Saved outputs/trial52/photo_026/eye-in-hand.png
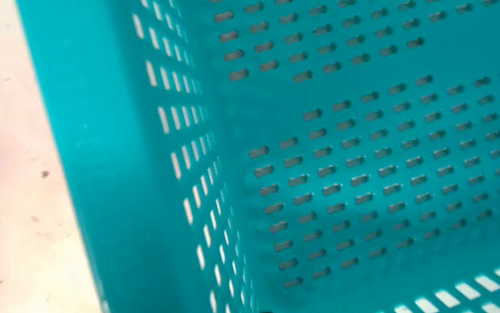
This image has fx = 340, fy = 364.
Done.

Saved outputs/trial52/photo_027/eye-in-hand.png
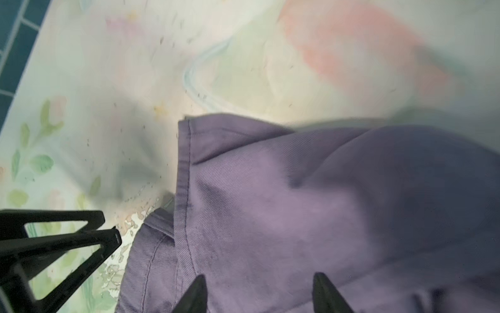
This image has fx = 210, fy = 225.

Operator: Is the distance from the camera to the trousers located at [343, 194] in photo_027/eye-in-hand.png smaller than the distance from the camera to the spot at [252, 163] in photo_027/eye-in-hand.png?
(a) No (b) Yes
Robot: (b)
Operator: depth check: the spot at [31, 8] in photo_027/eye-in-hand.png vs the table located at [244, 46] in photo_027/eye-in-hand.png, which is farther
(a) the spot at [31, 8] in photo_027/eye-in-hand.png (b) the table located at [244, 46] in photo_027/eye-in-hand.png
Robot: (a)
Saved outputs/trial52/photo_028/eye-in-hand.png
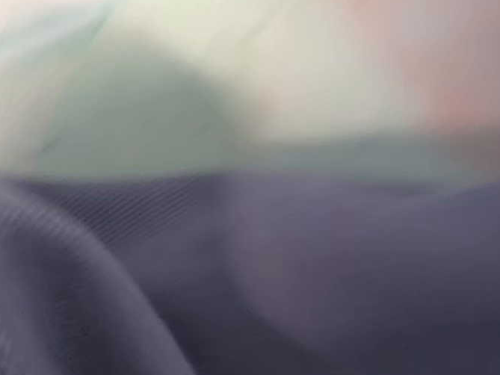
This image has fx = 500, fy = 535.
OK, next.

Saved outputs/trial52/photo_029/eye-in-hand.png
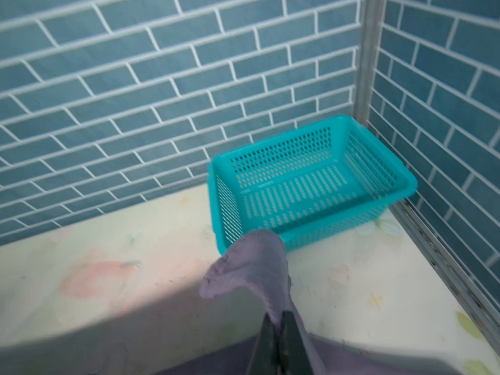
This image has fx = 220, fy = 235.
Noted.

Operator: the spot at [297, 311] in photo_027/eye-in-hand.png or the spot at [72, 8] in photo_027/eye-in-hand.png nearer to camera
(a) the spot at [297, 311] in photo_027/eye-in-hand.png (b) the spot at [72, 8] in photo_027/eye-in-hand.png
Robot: (a)
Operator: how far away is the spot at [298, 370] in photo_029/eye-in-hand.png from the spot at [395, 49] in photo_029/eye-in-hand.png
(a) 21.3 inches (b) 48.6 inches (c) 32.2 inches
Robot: (a)
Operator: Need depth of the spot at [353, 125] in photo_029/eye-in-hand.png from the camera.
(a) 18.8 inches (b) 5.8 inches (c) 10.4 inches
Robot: (a)
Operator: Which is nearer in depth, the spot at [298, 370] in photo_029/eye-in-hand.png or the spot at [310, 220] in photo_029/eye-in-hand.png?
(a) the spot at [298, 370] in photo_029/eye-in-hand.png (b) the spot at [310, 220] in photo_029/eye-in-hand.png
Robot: (a)
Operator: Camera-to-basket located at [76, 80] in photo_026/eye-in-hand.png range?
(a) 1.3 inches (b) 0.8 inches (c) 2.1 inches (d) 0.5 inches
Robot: (c)
